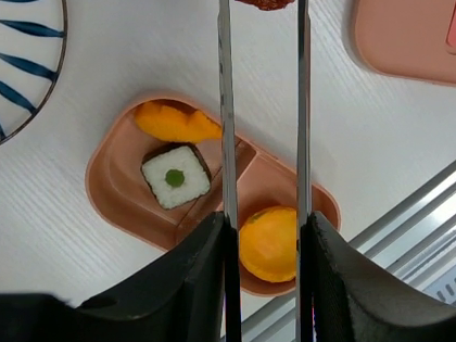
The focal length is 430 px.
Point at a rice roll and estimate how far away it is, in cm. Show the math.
Location: (176, 175)
Opposite edges: (151, 189), (202, 163)
Size in the image = sqrt((202 - 151)^2 + (189 - 163)^2) = 57 px
Real size ≈ 4.2 cm
Depth = focal length * real size / size in the image = 430 * 4.2 / 57 = 31.7 cm
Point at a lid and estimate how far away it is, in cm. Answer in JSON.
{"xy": [448, 14], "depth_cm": 33.4}
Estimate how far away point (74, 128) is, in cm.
30.6
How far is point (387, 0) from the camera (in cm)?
31.9
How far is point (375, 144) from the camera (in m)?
0.36
